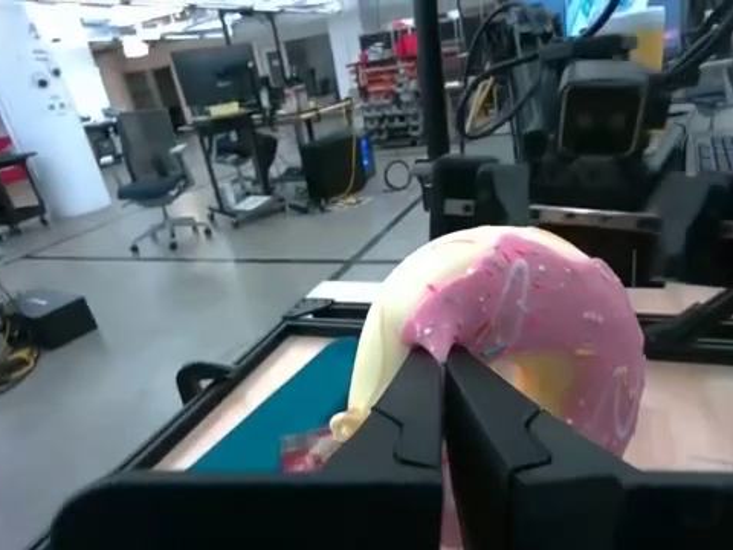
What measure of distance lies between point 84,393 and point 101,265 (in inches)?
81.53

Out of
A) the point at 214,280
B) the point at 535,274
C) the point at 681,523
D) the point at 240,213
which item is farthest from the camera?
the point at 240,213

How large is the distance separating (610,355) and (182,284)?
11.850 ft

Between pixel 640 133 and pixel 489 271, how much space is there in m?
0.214

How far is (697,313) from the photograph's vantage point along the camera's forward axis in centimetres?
49.4

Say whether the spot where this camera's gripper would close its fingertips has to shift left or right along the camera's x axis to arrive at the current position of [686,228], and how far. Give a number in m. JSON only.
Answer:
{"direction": "right", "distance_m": 0.139}

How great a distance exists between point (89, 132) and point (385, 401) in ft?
21.533

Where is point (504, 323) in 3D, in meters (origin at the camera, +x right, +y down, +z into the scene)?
(0.032, 0.011, 0.112)

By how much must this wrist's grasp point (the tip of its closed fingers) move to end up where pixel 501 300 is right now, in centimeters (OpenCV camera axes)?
(1.4, -1.4, 0.3)

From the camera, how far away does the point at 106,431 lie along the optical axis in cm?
209.1

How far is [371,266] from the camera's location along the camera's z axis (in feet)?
10.507

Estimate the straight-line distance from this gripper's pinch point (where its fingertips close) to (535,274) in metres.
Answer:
0.032

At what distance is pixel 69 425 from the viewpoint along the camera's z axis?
2.184 m

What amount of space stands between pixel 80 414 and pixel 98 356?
1.753 feet

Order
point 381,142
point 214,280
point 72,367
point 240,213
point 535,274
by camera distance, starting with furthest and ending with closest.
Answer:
1. point 381,142
2. point 240,213
3. point 214,280
4. point 72,367
5. point 535,274

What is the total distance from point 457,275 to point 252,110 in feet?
14.801

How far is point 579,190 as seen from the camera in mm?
277

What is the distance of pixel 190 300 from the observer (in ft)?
10.509

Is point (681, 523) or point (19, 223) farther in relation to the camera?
point (19, 223)

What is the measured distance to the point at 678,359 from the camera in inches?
20.30

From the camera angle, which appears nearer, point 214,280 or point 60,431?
point 60,431

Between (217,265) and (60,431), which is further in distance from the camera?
(217,265)

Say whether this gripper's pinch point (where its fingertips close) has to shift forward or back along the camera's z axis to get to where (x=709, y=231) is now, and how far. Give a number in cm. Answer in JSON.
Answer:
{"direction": "forward", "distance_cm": 13.5}

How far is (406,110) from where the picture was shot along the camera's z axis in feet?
17.896

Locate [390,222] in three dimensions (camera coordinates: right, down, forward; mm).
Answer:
(193, -417, 3943)

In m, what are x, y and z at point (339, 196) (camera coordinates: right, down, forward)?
(-0.246, -0.742, 4.720)

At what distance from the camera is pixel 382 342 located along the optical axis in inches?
4.34
